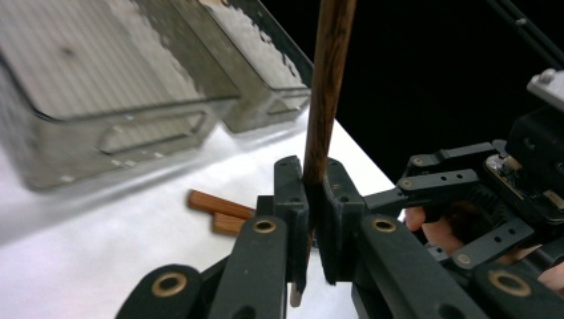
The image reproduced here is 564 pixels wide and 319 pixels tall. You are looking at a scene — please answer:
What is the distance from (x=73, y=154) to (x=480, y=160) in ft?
0.84

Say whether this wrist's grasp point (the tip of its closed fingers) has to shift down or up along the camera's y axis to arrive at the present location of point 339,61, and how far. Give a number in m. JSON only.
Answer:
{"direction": "up", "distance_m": 0.029}

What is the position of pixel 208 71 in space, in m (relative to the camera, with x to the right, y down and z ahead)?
(-0.070, -0.084, 0.273)

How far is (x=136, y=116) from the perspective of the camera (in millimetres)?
180

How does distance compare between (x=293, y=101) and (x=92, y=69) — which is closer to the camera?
(x=92, y=69)

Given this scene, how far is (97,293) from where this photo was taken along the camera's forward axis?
17.6 centimetres

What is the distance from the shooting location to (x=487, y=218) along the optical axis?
0.17m

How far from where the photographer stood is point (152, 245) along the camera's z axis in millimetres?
213

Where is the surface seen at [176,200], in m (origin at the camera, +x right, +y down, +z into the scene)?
(-0.090, 0.034, 0.246)

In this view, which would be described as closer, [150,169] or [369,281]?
[369,281]

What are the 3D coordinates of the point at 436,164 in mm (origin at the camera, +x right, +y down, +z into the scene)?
(101, 3, 187)

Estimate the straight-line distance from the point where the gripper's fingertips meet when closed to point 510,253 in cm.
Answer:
13.1

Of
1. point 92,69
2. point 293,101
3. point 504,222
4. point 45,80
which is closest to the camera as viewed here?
point 504,222

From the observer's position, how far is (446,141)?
100.8 cm

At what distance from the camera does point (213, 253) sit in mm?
238

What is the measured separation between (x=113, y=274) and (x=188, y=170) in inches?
4.29

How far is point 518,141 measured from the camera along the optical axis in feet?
0.56

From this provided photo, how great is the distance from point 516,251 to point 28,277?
0.895ft

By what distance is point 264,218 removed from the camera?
72 mm

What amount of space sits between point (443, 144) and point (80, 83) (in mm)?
1071

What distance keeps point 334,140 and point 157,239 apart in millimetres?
337

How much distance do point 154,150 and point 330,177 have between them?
193 millimetres

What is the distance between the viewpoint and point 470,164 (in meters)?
0.19

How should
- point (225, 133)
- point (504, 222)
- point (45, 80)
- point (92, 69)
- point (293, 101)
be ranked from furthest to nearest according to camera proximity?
1. point (293, 101)
2. point (225, 133)
3. point (92, 69)
4. point (45, 80)
5. point (504, 222)

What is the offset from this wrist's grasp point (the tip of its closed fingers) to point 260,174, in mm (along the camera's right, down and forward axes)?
(-34, 10, 216)

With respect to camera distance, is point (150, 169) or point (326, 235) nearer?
point (326, 235)

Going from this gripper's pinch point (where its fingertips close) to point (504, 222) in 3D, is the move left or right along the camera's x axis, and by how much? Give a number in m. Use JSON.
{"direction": "right", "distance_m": 0.118}
